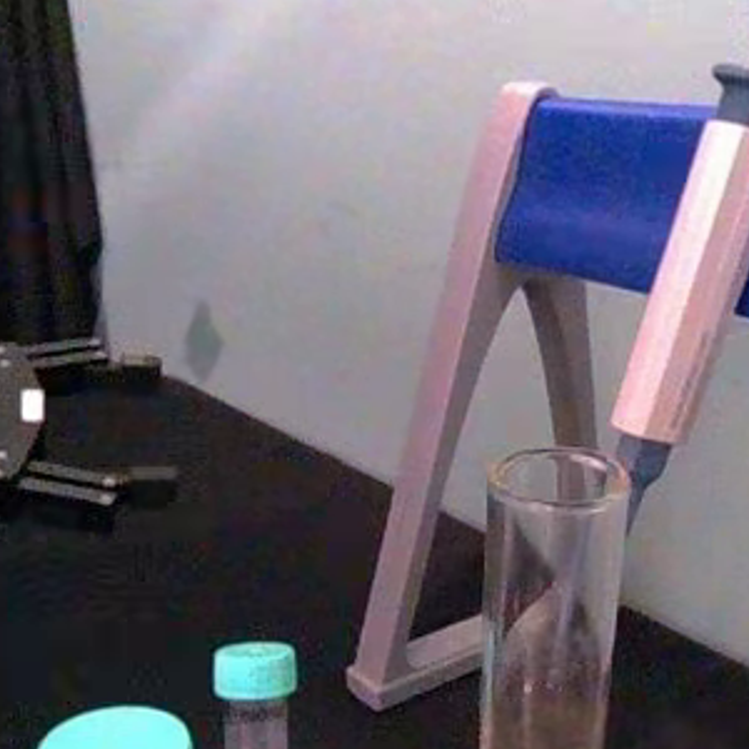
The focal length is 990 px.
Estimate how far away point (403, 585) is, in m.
0.443
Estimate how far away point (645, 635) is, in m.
0.536
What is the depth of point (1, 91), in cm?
90.1
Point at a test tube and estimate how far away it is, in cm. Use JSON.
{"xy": [562, 538], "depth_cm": 11.0}
